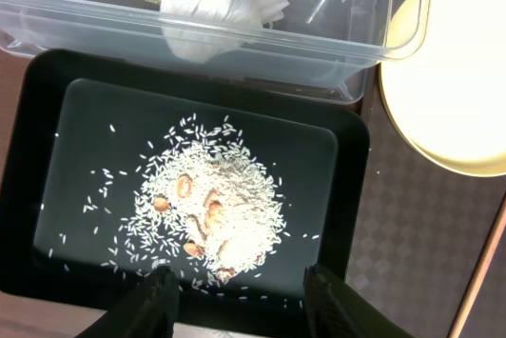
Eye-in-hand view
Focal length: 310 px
The yellow plate seen at <459, 90>, left of the hand or right of it?
[A] right
[B] left
Answer: [A] right
The black tray seen at <86, 91>, left of the hand or right of it?
[A] left
[B] right
Answer: [A] left
Which vertical adjustment, up or down in the camera picture, aims the jaws straight at the black tray seen at <86, 91>?
[A] up
[B] down
Answer: [A] up
What distance separates the yellow plate seen at <459, 90> from the camera?
[A] 41.9 cm
[B] 89.7 cm
[C] 61.3 cm
[D] 28.7 cm
Answer: [D] 28.7 cm
Vertical misalignment, gripper frame, to the yellow plate seen at <459, 90>: how much and which way? Measure in centimeters.
Answer: 1.4 cm up
